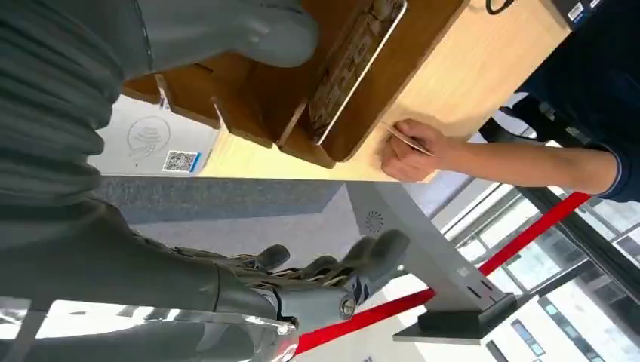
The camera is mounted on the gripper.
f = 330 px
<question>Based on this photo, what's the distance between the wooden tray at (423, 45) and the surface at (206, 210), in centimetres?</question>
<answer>Around 155.4 centimetres.</answer>
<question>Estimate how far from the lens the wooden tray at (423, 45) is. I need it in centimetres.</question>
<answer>Around 12.9 centimetres.</answer>
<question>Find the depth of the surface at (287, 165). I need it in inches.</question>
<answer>Around 14.6 inches.</answer>
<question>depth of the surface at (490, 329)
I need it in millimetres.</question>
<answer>Around 887 millimetres.</answer>
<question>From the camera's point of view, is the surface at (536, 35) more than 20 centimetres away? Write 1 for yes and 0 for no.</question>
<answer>1</answer>
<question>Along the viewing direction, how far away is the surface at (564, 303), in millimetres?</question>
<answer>Around 3005 millimetres.</answer>
